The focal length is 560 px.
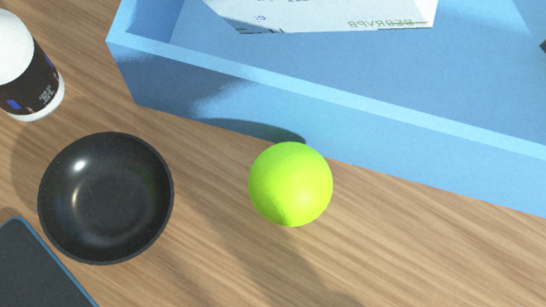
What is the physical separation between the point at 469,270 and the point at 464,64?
183 millimetres

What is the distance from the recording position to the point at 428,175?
0.461 metres

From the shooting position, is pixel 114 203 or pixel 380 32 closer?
pixel 114 203

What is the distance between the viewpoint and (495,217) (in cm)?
48.2

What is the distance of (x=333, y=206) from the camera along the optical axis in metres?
0.476

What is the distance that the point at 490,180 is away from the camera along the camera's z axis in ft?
1.423

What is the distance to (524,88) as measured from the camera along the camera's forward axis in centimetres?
51.4

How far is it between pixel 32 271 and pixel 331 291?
238mm

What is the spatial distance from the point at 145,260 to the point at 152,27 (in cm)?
18.7

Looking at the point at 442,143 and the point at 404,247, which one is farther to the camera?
the point at 404,247

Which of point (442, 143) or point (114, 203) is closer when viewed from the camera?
point (442, 143)

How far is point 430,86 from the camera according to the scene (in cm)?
50.9

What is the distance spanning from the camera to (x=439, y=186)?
0.480m

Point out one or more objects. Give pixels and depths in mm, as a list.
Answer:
- bowl (105, 199): 461 mm
- bottle (1, 58): 386 mm
- ball (289, 184): 411 mm

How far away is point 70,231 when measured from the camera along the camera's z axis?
44.6cm

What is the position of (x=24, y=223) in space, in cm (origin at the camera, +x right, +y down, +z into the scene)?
(-20.1, 5.7, 44.7)

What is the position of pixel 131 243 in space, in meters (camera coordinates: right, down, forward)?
(-0.113, 0.072, 0.445)

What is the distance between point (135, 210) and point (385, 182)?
0.213 metres
